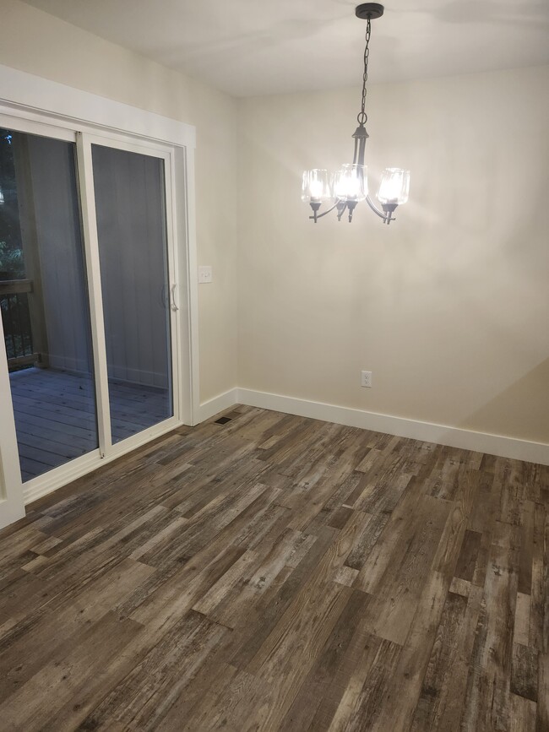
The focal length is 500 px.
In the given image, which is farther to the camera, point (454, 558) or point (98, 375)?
point (98, 375)

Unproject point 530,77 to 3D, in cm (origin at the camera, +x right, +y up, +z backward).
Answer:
(154, 173, -300)

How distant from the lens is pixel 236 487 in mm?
3045

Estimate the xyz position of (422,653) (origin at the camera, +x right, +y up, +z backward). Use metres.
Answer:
(0.55, -1.07, -1.87)

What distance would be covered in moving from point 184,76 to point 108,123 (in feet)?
2.69

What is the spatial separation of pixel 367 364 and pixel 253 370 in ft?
3.43

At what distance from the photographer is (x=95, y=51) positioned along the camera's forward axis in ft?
8.90

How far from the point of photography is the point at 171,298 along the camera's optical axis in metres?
3.67

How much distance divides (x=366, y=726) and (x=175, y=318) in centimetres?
281

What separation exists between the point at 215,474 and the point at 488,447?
1.92 metres

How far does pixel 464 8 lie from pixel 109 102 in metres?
1.89

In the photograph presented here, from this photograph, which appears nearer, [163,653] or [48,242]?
[163,653]

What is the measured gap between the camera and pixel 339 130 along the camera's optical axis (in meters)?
3.58

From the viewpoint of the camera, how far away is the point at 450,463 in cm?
340

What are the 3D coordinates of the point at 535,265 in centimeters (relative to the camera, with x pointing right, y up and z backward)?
(166, 64, -319)

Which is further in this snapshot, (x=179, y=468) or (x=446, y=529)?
(x=179, y=468)

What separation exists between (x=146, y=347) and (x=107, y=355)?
391mm

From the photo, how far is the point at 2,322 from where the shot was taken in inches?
96.7

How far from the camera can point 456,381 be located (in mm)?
3566

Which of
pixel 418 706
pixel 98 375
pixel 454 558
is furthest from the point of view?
pixel 98 375

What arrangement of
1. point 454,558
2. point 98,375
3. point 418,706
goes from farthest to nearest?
point 98,375 > point 454,558 > point 418,706

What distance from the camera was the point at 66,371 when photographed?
9.83ft

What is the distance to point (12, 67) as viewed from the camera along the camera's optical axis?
2.32 m
